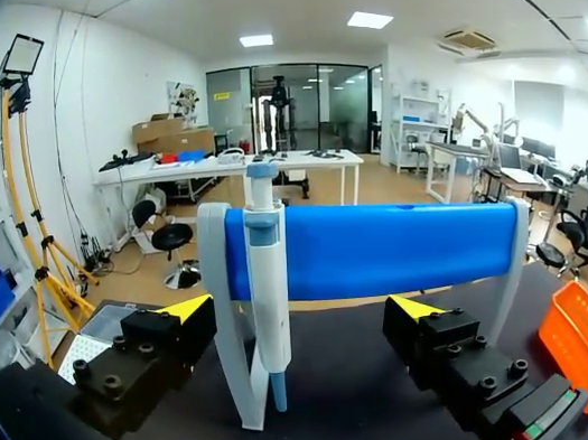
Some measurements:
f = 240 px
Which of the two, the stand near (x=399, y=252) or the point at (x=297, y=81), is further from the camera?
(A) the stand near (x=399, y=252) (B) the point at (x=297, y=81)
B
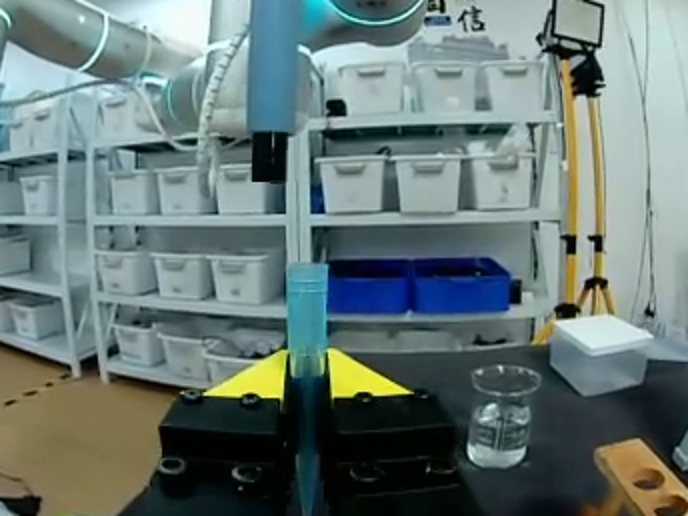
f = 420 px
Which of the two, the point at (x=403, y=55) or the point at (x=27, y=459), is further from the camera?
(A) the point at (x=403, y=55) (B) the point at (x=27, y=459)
A
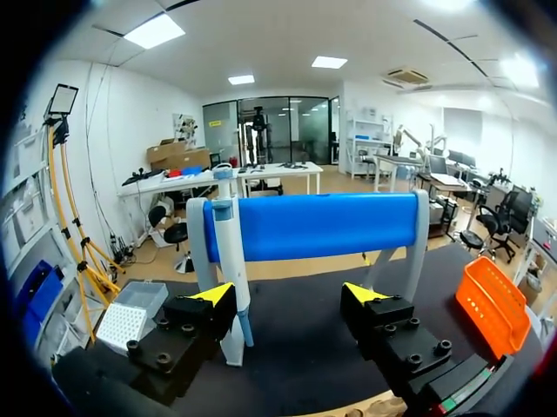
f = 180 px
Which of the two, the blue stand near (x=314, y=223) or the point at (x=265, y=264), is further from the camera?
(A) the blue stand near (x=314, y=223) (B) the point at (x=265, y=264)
B
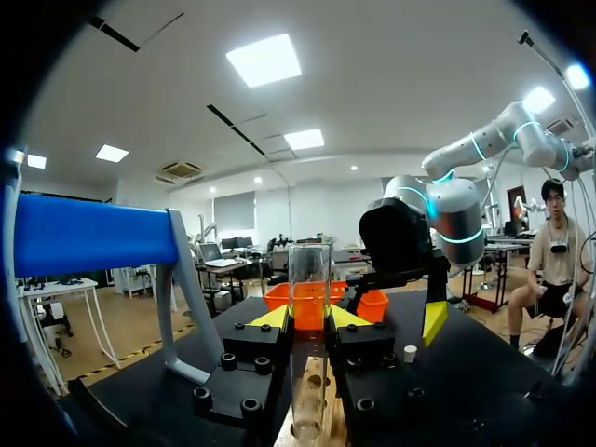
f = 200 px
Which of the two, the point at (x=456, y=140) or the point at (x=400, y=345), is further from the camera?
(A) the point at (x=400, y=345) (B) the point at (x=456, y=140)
B
